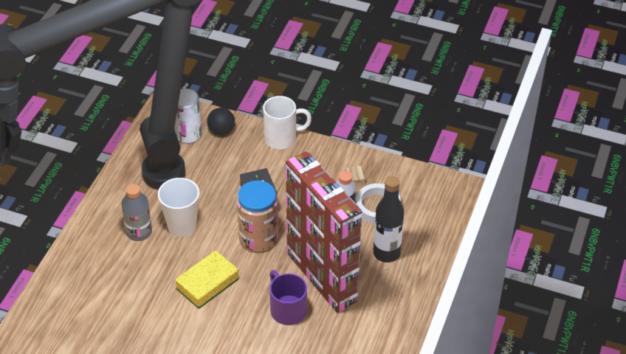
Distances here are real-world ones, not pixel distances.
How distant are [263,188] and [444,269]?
16.95 inches

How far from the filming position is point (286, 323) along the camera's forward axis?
2638 mm

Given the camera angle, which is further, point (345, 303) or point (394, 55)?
point (394, 55)

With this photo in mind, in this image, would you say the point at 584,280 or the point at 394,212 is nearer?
the point at 394,212

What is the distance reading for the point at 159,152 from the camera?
110.51 inches

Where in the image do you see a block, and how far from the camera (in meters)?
(356, 175), 2.903 meters

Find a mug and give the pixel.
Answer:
(288, 298)

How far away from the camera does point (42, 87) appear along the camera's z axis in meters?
4.247

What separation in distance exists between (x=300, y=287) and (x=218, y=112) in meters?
0.535

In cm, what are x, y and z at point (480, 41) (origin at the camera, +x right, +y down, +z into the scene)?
(58.4, -47.1, 441.7)

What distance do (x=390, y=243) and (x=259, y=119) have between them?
1.734 ft

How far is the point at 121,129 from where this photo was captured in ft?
13.508

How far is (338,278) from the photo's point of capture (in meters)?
2.576

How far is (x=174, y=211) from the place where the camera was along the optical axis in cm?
271.9

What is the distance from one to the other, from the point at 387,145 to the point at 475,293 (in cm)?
161.5

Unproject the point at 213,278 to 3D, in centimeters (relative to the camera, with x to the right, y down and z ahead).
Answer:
(-20.9, 21.4, 267.9)

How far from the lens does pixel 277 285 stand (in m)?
2.649

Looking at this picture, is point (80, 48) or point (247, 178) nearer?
point (247, 178)

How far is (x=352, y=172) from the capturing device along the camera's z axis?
290.9 centimetres
